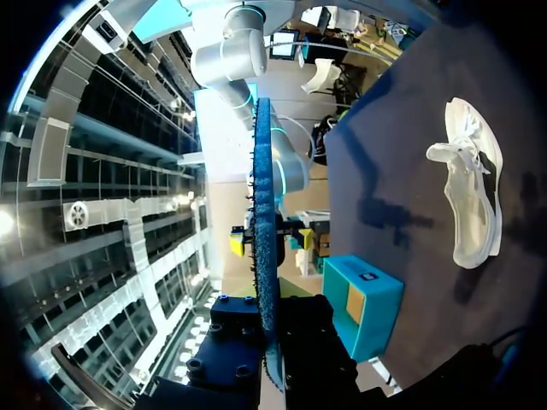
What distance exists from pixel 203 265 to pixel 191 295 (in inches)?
57.14

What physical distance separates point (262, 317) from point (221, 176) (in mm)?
2437

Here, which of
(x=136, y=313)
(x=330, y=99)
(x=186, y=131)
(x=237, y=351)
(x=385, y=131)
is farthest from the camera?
(x=186, y=131)

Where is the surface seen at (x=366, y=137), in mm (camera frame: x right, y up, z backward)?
(353, 268, -574)

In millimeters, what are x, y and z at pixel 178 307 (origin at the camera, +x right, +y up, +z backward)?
(-3399, -3548, -5240)

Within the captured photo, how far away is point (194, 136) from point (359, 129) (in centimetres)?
801.5

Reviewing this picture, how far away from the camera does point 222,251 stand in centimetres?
263.0

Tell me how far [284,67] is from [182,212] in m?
6.21

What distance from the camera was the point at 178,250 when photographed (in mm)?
5583

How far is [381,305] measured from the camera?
377mm

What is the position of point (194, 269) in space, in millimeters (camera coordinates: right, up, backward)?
(-3201, -2486, -6723)

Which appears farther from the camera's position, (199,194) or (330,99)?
(199,194)

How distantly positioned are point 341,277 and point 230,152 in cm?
169.5

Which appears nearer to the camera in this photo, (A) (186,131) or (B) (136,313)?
(B) (136,313)

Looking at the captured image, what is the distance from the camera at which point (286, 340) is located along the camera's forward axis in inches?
2.43

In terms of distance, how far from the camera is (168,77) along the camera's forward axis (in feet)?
14.56

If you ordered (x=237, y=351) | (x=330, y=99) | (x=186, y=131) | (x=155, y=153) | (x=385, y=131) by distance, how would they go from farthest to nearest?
(x=186, y=131), (x=155, y=153), (x=330, y=99), (x=385, y=131), (x=237, y=351)

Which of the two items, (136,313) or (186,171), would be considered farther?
(186,171)

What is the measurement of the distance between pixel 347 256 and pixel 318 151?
120.1 cm

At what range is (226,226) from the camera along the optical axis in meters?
2.54

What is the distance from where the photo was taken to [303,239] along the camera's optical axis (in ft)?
0.88

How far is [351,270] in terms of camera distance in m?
0.56

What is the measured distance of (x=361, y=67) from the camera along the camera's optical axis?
1417 mm
